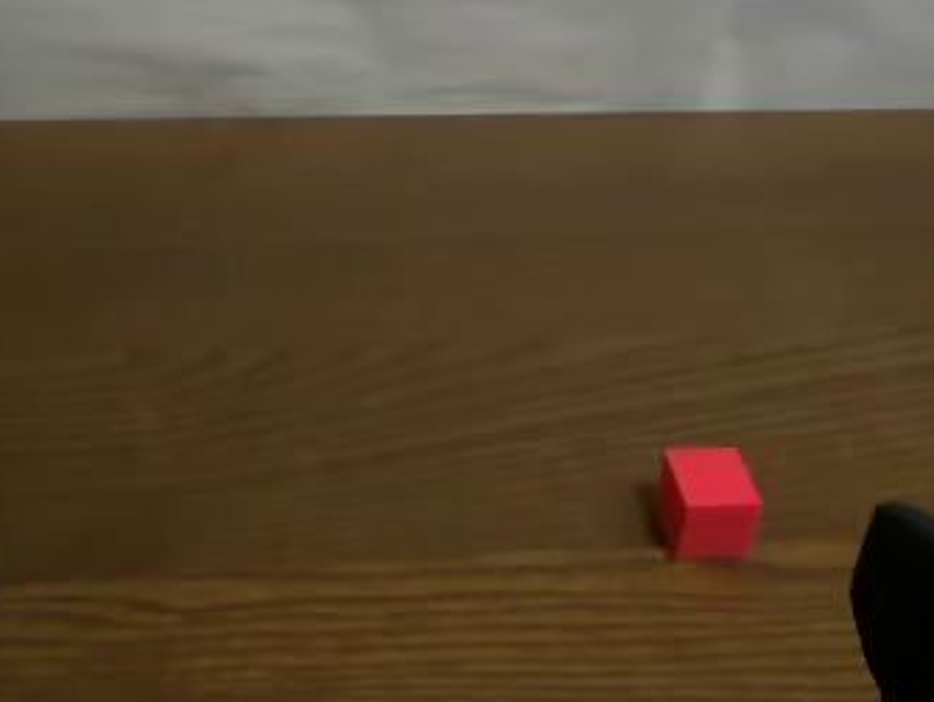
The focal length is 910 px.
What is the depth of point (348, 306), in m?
0.44
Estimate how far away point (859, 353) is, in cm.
41.2
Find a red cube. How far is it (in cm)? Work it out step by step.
Position in the image: (711, 504)
Endpoints: (711, 448), (711, 557)
Size in pixels = 557 - 448 = 109 px
Physical size: about 3.7 cm
Distance from the camera = focal length * physical size / size in pixels = 910 * 3.7 / 109 = 30.9 cm
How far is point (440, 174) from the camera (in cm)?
56.6
